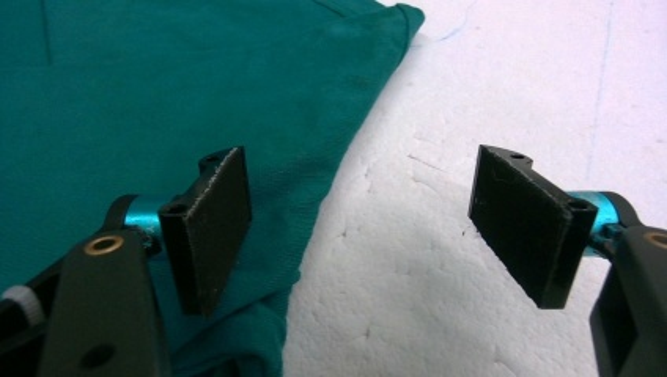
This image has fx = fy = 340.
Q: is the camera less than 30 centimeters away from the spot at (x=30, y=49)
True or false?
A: true
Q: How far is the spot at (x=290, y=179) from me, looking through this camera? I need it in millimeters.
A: 109 millimeters.
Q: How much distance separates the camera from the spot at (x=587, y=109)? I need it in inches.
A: Around 6.1 inches.
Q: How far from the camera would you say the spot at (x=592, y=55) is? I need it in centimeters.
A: It's 17.5 centimeters away.
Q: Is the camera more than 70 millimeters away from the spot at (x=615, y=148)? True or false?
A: true
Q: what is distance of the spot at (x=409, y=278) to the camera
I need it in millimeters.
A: Estimated at 113 millimeters.
